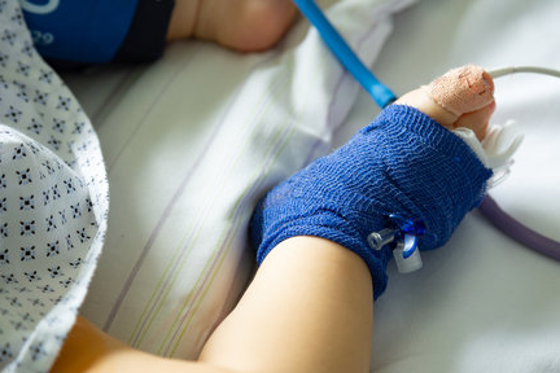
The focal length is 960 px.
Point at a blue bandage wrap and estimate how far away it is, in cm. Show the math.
Location: (377, 188)
Opposite edges: (250, 227), (478, 159)
Apparent size = √((478 - 250)² + (227 - 159)²) = 238 px
True size ≈ 9.0 cm
Distance = focal length × true size / apparent size = 960 × 9.0 / 238 = 36.3 cm
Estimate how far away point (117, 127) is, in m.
0.414
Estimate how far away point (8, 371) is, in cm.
30.5
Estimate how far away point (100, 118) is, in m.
0.429
